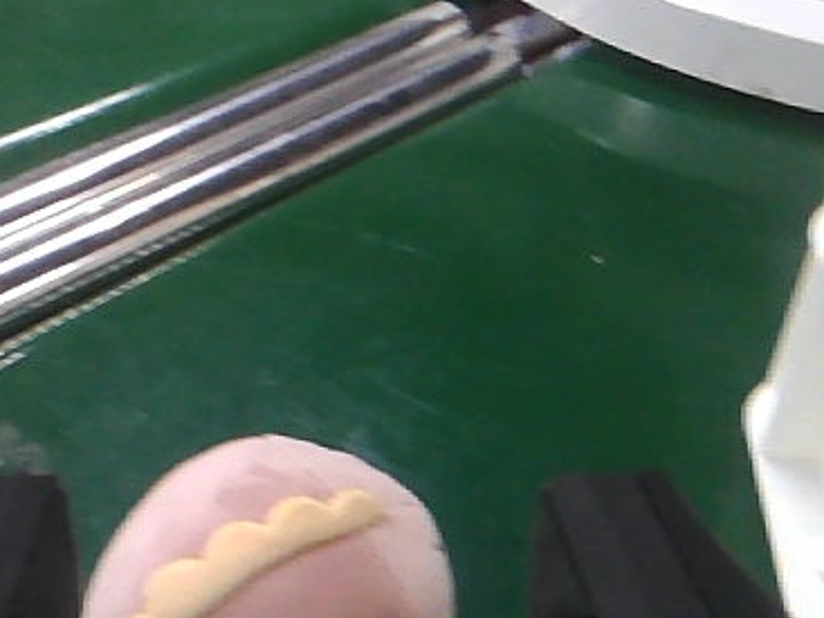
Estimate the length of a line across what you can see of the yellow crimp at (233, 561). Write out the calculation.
Real size ≈ 1.3 cm
Edges: (215, 531), (246, 584)
Apparent size = √((246 − 215)² + (584 − 531)²) = 61 px
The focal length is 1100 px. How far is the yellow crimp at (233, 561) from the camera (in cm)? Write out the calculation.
Distance from the camera = focal length × real size / apparent size = 1100 × 1.3 / 61 = 23.4 cm
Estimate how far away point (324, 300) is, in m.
0.417
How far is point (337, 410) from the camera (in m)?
0.377
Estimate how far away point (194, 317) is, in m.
0.411
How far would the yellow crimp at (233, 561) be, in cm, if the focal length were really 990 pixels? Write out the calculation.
Distance from the camera = focal length × real size / apparent size = 990 × 1.3 / 61 = 21.1 cm
